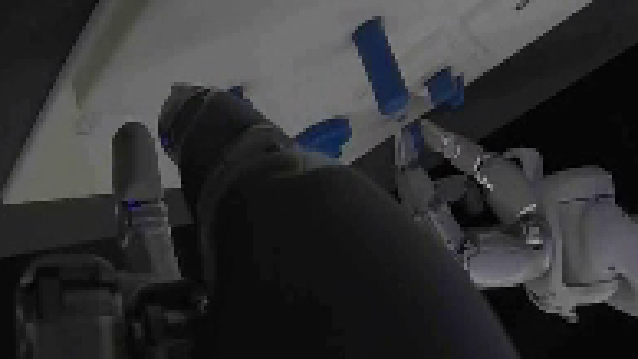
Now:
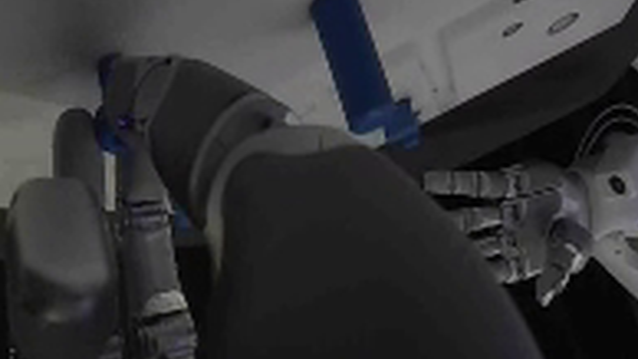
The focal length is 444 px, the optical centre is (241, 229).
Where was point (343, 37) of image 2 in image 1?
[374, 53]
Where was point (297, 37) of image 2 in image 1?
[347, 51]
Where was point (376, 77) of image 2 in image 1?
[397, 77]
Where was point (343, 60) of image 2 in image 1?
[374, 68]
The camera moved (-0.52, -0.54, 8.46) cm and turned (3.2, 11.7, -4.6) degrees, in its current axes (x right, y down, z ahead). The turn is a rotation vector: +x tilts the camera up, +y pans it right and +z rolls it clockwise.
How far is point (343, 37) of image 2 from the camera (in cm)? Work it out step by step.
Match in image 1: (374, 53)
Lens distortion: too large to triangulate
Depth ≈ 12.6 cm
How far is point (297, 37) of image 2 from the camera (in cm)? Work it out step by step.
Match in image 1: (347, 51)
Lens distortion: too large to triangulate
Depth ≈ 14.9 cm
